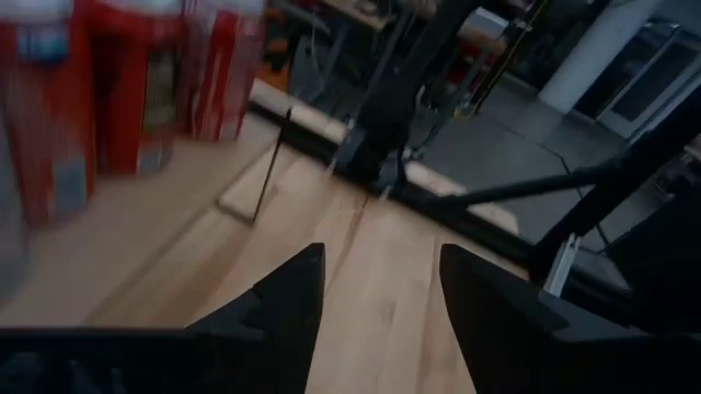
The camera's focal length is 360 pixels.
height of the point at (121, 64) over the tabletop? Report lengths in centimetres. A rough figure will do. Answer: 24
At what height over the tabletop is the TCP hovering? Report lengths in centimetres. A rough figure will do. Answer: 28
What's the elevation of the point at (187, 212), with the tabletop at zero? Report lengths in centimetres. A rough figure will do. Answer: 15
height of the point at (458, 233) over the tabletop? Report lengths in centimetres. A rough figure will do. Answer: 0
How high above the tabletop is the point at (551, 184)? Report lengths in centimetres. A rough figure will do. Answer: 16
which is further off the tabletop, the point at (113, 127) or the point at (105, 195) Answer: point at (113, 127)
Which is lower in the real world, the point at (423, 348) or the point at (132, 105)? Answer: point at (423, 348)
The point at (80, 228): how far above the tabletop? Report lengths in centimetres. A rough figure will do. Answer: 15
